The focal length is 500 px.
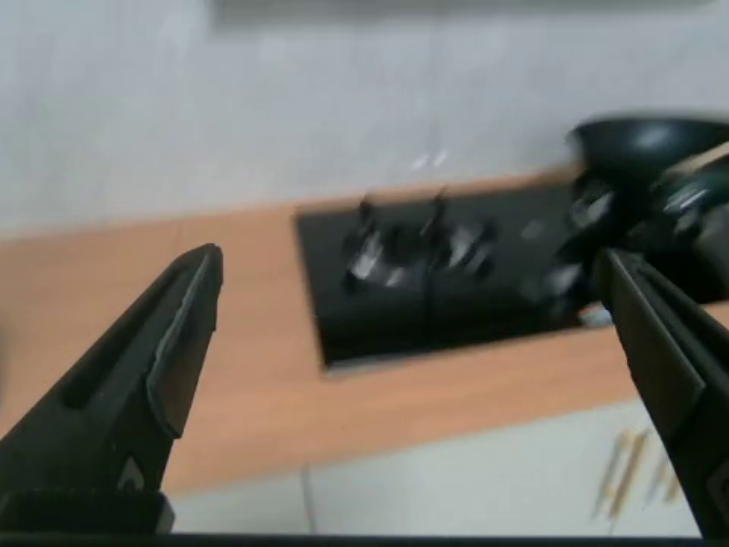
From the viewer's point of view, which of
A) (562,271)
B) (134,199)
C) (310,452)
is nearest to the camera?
(310,452)

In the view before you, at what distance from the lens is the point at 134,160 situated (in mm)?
846

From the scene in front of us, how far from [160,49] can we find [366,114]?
0.346 metres

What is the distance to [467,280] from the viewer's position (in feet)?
2.166

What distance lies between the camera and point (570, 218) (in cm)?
81.2

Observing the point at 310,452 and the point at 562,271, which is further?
the point at 562,271

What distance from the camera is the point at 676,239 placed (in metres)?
0.684

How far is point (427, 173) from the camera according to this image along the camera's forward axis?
0.970 meters

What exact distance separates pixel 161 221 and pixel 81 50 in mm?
285

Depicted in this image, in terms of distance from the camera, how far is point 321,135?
886mm

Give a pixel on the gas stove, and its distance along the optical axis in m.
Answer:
[438, 266], 0.682 m

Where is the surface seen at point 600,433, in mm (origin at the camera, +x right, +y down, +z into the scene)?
(254, 173, 523)

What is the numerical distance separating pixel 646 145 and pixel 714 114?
361 millimetres

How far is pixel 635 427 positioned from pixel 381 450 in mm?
303

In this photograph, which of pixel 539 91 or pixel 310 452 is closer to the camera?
pixel 310 452

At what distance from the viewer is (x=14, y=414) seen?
1.631 feet

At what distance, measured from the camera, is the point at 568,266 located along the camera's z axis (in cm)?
64.4

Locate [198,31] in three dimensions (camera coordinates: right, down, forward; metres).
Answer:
(-0.255, -0.372, 0.760)

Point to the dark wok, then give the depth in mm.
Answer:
[665, 154], 783 mm
